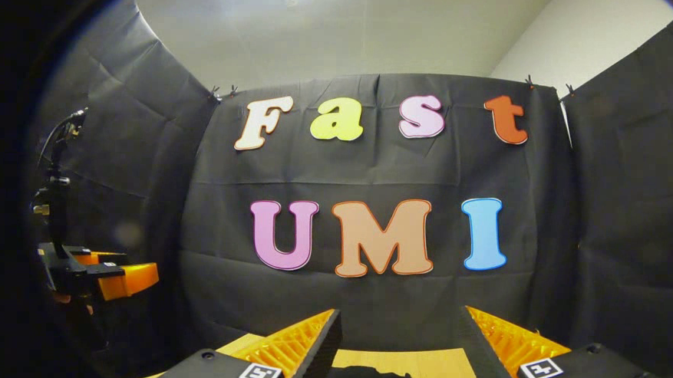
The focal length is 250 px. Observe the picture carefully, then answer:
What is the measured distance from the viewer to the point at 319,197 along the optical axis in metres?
0.960

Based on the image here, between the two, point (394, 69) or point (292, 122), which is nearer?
point (292, 122)

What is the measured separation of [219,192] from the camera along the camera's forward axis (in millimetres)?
1076

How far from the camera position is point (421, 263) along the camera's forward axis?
0.785 metres

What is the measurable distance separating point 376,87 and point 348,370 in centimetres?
129.4

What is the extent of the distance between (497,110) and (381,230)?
823mm

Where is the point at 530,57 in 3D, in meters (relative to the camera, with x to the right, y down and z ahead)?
(1.429, -1.299, 1.324)

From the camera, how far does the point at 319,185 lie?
0.981 m

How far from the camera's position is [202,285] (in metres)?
0.929

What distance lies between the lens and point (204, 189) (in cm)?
110.3

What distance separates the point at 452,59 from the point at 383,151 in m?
1.853

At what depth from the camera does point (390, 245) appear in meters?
0.830

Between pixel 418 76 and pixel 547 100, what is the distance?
703 mm

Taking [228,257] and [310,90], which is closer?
[228,257]

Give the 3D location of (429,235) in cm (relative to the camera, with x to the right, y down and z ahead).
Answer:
(31.9, 18.0, 81.6)

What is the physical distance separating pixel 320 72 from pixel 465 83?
1740 millimetres

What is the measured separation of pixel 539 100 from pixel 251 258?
1581mm

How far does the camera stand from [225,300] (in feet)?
2.909

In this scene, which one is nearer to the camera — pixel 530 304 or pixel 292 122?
pixel 530 304

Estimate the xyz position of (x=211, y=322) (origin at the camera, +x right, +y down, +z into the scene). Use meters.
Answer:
(-0.601, 0.622, 0.865)

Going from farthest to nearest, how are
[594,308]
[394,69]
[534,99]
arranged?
[394,69] > [534,99] > [594,308]

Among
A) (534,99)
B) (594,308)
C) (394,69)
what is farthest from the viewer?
(394,69)

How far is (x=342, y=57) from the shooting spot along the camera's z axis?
2163mm
